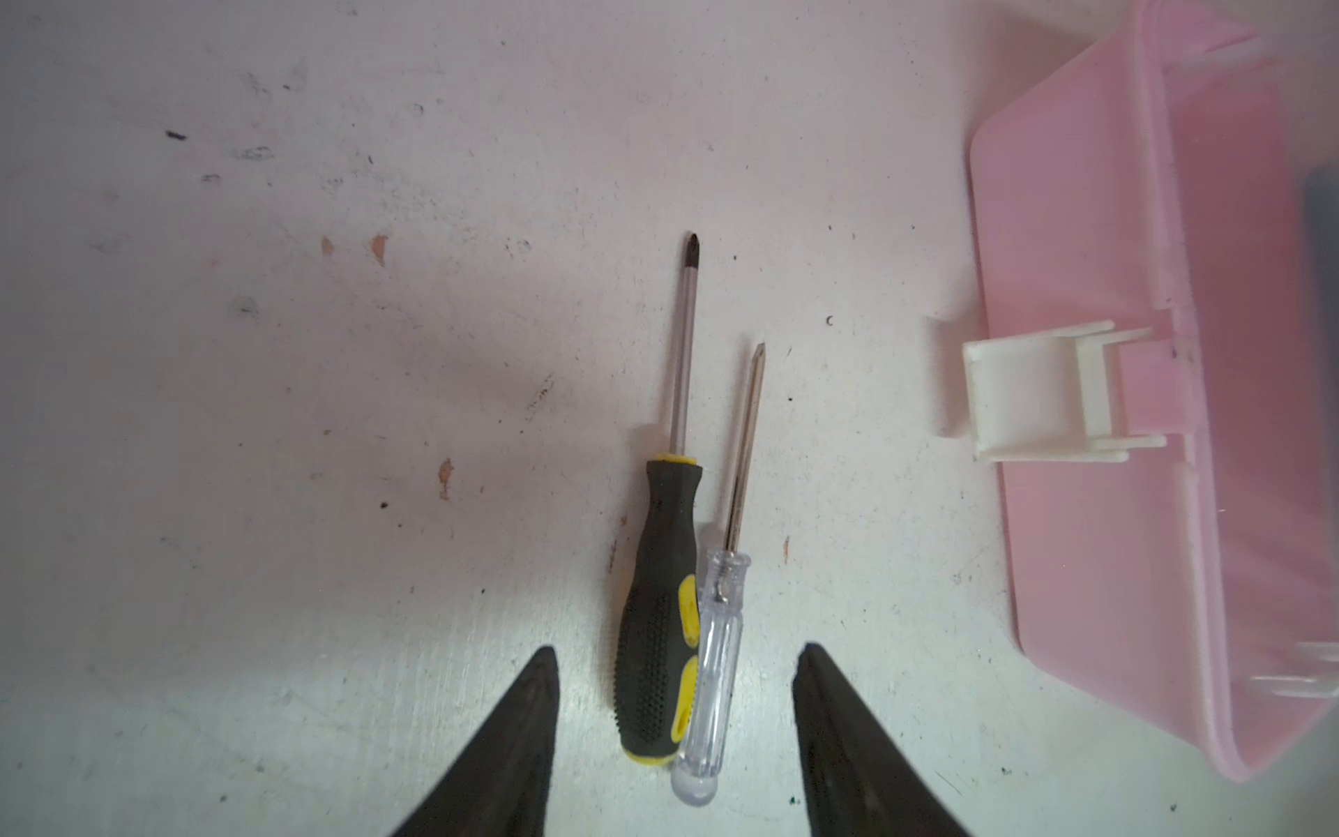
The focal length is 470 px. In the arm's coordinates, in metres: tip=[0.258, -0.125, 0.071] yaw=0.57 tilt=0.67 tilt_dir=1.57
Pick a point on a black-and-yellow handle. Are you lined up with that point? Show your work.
Black-and-yellow handle: at (656, 616)
Spot straight below the gripper: (593, 595)
Offset right in the image ≈ 0.014 m
Offset up in the image ≈ -0.002 m
Image right, in the arm's axes = (cos(yaw), sin(yaw)) = (cos(0.57), sin(0.57)) = (0.842, 0.540)
Image up, in the arm's axes = (-sin(yaw), cos(yaw)) = (-0.540, 0.842)
Move = offset right * image right + offset up * image up = 0.014 * (0.842, 0.540) + (-0.002) * (-0.540, 0.842) = (0.013, 0.006) m
New position = tip + move = (0.258, -0.125) + (0.013, 0.006) = (0.271, -0.119) m
Length of the move = sqrt(0.013^2 + 0.006^2) = 0.014 m
Lined up (within 0.02 m)? 0.014 < 0.02, so yes
